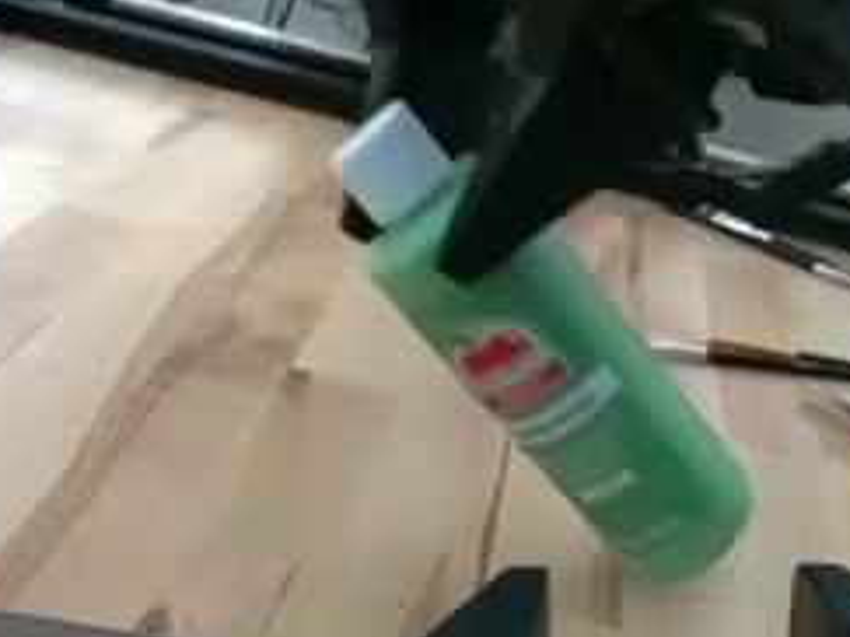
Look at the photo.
<question>Dragging the mouse pointer from the green bottle located at (533,334) to the white cap located at (393,166) in this image, which way would it move, left or right?</question>
<answer>left</answer>
<question>Is it wrong to say that the white cap located at (393,166) sits right of the green bottle located at (533,334) from the camera's point of view?</question>
<answer>yes</answer>
